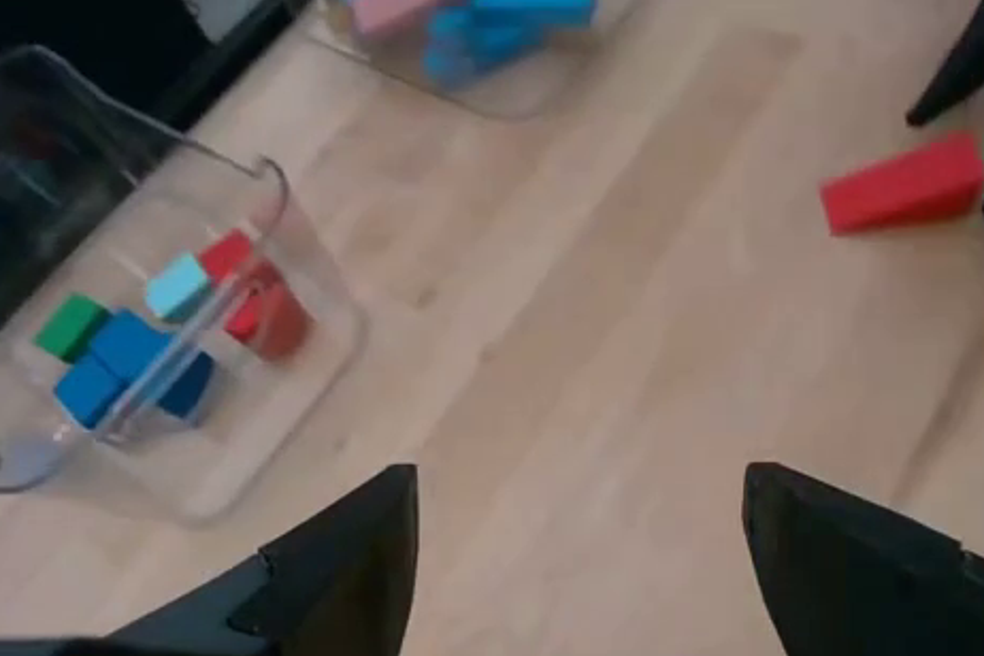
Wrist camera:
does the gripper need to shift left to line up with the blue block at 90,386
yes
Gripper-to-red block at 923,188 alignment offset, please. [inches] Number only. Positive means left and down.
[-7.2, -1.2]
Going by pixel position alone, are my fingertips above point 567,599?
yes
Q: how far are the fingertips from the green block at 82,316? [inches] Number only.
15.5
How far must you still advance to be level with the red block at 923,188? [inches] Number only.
9.3
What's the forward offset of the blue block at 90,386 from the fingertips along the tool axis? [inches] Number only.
10.1
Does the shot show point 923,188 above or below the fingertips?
above
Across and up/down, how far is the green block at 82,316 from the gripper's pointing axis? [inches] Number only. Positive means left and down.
[10.3, 1.8]
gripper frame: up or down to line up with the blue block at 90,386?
down
